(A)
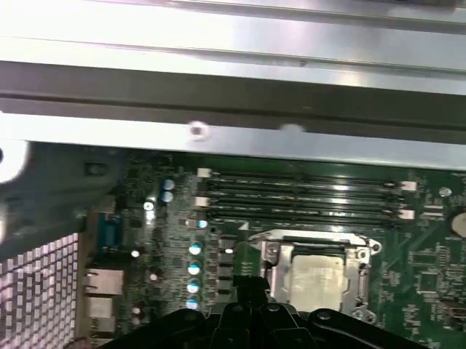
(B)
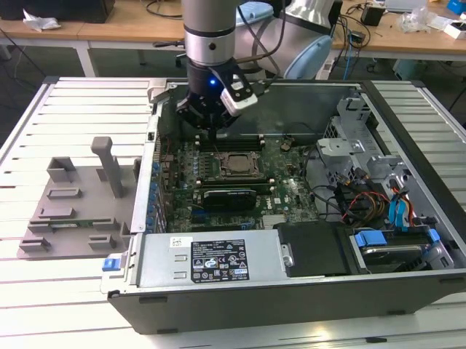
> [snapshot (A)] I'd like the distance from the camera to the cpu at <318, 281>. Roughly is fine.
22 cm
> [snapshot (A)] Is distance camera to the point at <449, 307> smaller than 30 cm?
Yep
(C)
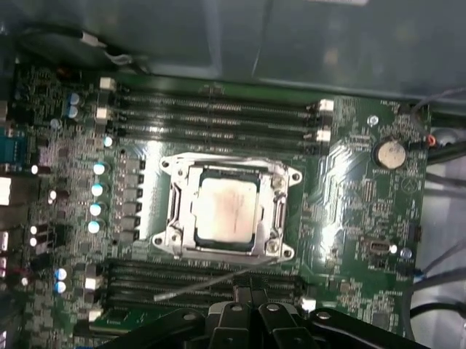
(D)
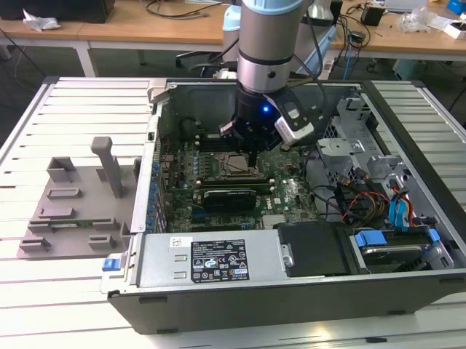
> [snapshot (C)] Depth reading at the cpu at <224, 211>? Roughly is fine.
21 cm
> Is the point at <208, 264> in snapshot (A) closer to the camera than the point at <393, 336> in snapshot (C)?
Nope
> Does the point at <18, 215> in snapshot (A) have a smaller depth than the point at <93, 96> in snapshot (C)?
Yep
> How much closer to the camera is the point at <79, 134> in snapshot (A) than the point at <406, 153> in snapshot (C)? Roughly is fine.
14 cm
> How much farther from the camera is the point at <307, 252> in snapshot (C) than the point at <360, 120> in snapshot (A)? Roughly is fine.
14 cm
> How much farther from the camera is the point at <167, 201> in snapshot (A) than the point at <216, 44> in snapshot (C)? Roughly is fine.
6 cm
